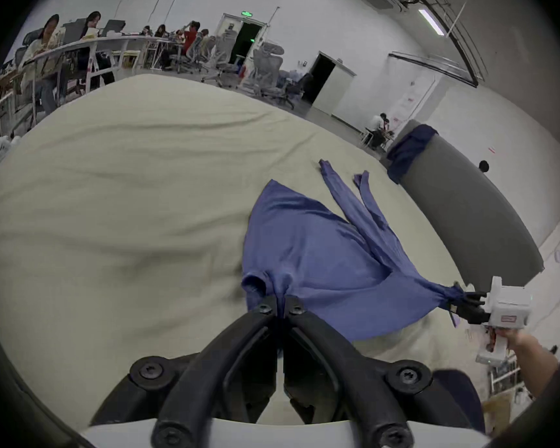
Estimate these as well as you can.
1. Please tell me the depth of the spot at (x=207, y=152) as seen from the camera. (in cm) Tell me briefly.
The range from the camera to the spot at (x=207, y=152) is 39.6 cm.
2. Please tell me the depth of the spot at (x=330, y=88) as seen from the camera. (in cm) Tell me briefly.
The range from the camera to the spot at (x=330, y=88) is 555.3 cm.
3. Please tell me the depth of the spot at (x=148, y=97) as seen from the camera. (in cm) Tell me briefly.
The range from the camera to the spot at (x=148, y=97) is 47.6 cm.
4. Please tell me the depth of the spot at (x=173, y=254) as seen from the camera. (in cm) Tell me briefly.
The range from the camera to the spot at (x=173, y=254) is 22.2 cm.
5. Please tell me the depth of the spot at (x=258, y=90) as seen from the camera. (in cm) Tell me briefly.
The range from the camera to the spot at (x=258, y=90) is 234.2 cm.
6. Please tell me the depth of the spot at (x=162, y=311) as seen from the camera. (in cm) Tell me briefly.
The range from the camera to the spot at (x=162, y=311) is 17.2 cm.
